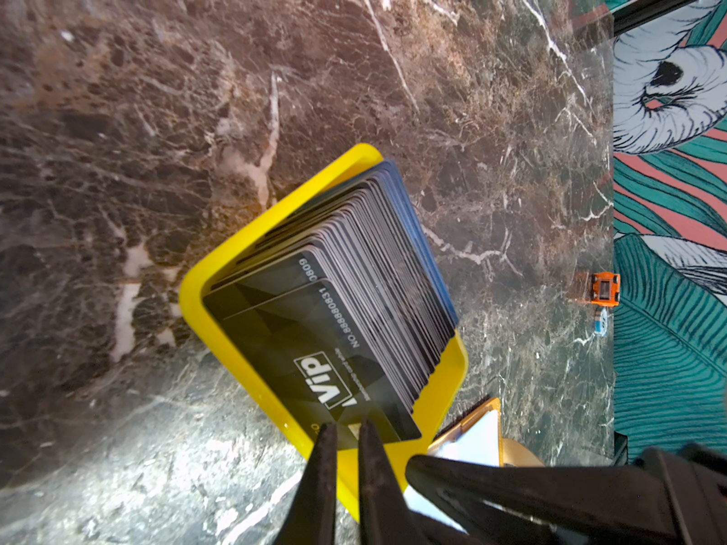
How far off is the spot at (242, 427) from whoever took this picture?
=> About 13.5 cm from the camera.
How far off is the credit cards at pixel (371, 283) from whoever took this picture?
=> About 12.0 cm from the camera.
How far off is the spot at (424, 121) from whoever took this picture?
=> About 21.4 cm from the camera.
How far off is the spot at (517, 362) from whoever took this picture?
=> About 31.5 cm from the camera.
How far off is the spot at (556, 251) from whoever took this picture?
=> About 38.1 cm from the camera.
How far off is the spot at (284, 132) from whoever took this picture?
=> About 14.4 cm from the camera.
